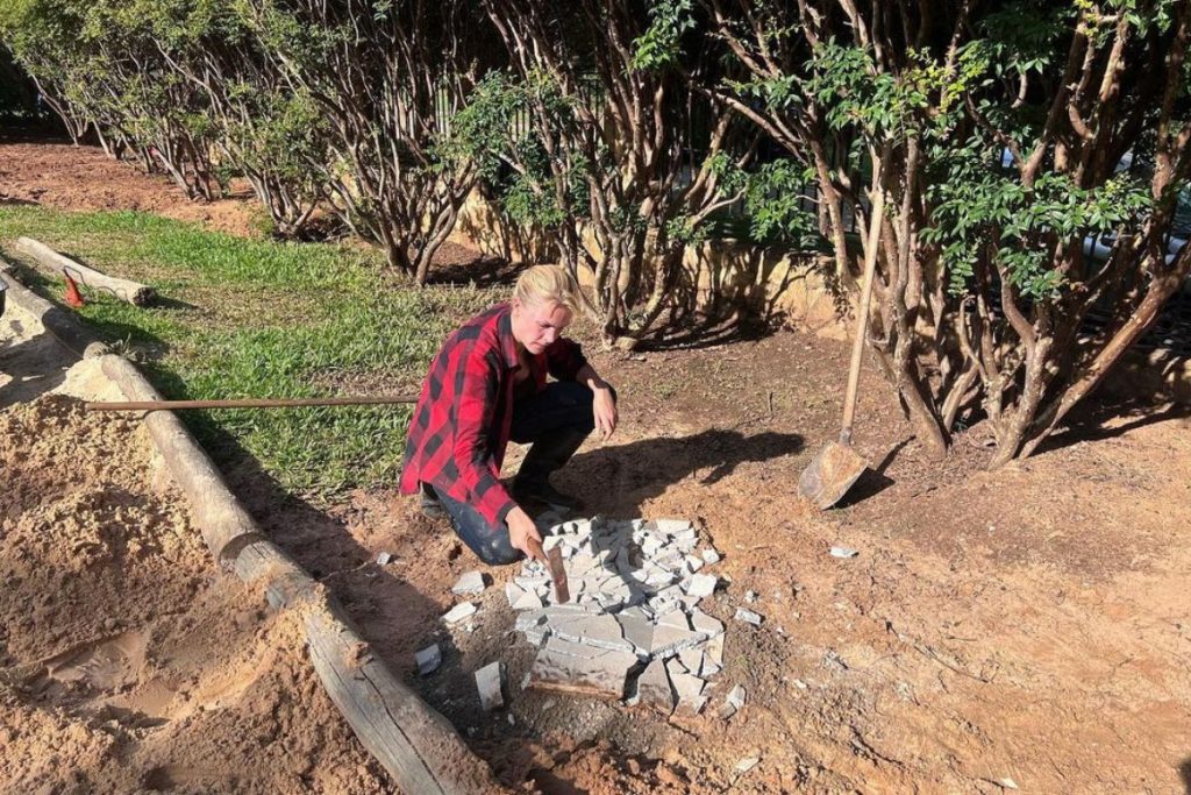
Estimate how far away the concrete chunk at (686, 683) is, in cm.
288.7
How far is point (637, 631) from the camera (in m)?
3.096
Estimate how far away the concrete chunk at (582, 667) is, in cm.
289.8
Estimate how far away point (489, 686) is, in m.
2.881
